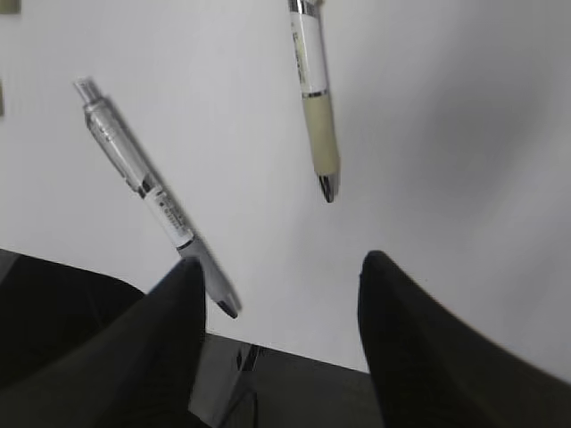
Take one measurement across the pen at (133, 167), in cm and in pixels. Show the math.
Actual size ≈ 14.7 cm
Edge pixels: (76, 81), (234, 317)
Apparent size = √((234 − 76)² + (317 − 81)²) = 284 px
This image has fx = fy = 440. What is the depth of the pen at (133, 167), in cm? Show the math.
Distance from the camera = focal length × actual size / apparent size = 440 × 14.7 / 284 = 22.8 cm
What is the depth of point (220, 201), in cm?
22.8
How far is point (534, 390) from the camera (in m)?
0.062
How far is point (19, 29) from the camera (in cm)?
20.3
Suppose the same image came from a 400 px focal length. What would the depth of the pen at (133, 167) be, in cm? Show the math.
Distance from the camera = focal length × actual size / apparent size = 400 × 14.7 / 284 = 20.7 cm
